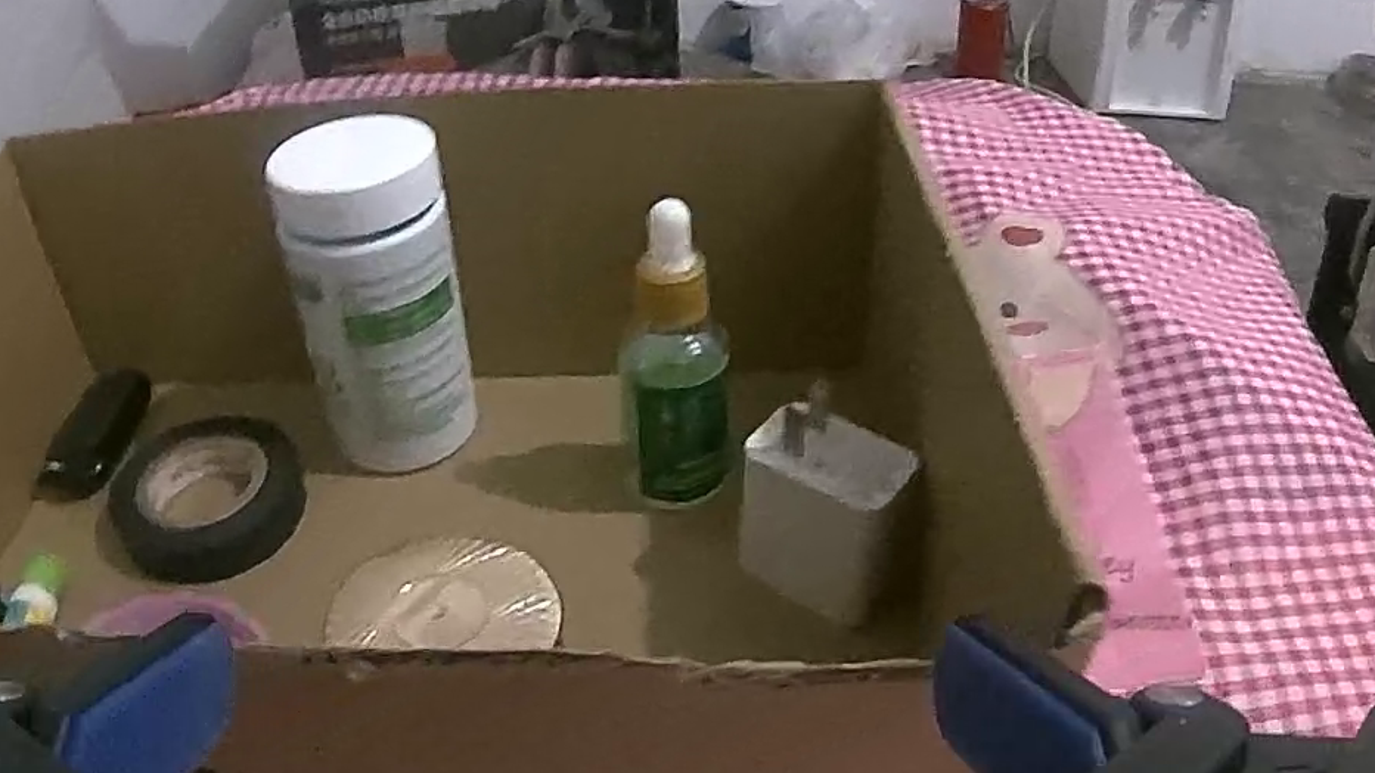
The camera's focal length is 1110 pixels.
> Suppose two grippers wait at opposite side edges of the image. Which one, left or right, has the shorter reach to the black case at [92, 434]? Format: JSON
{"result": "left"}
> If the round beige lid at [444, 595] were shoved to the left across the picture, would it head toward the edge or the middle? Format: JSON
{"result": "the edge"}
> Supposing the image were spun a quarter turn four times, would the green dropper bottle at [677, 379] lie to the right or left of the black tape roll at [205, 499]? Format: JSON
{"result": "right"}
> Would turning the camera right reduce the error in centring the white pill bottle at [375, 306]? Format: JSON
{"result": "no"}
